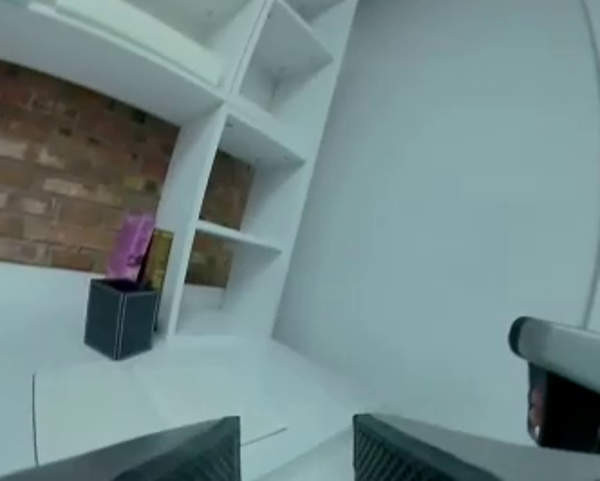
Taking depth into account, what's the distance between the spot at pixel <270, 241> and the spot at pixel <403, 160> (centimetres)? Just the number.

59.8

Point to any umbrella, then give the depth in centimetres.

Umbrella not visible

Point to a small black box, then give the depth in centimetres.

<121, 317>, 37.1 centimeters

